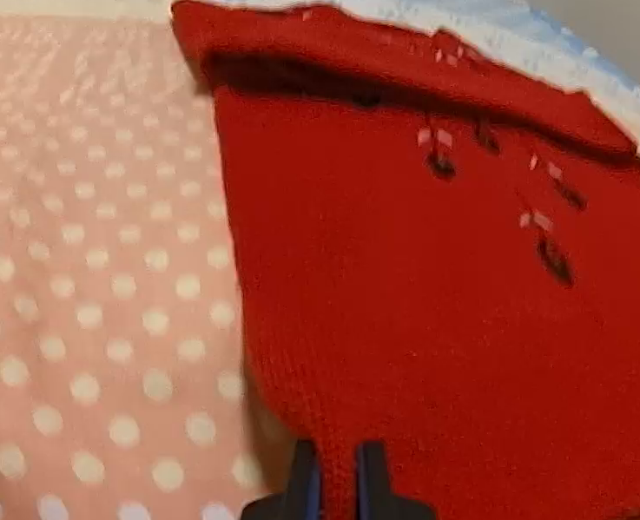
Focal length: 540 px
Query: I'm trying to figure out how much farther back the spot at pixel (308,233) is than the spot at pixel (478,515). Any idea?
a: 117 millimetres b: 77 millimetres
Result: b
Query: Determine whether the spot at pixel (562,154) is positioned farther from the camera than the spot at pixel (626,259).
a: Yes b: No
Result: a
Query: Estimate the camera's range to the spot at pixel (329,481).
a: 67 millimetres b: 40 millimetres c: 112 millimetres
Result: c
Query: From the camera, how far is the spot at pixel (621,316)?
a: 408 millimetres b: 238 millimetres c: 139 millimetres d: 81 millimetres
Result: b
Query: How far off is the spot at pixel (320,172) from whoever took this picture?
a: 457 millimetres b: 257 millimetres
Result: b
